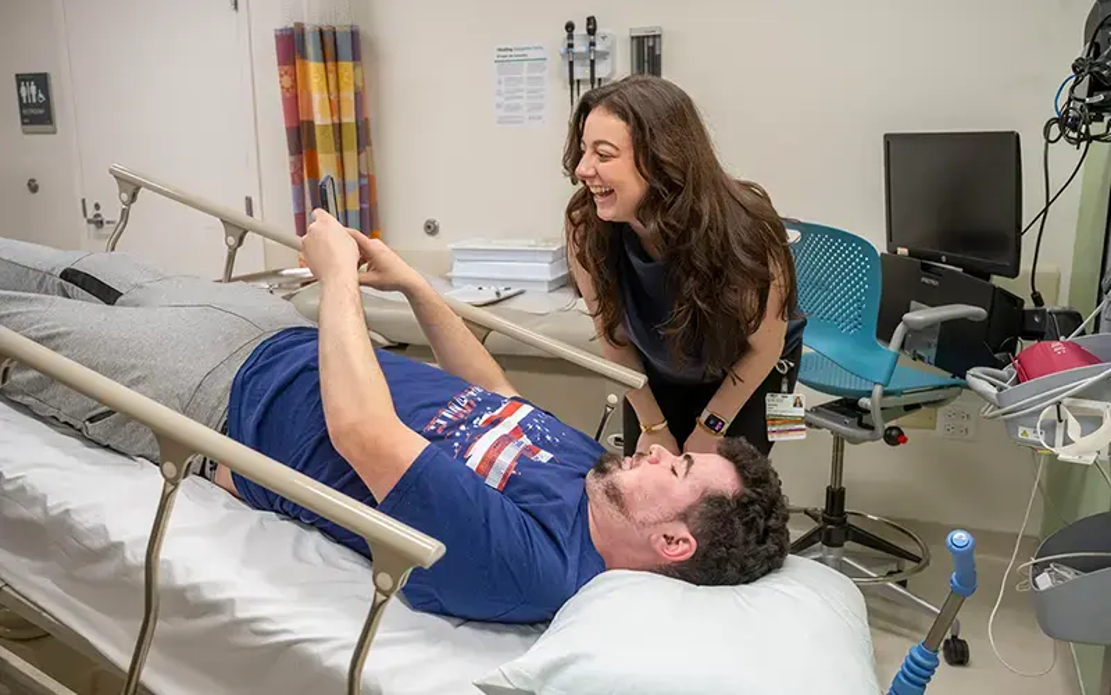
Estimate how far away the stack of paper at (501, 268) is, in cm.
293.8
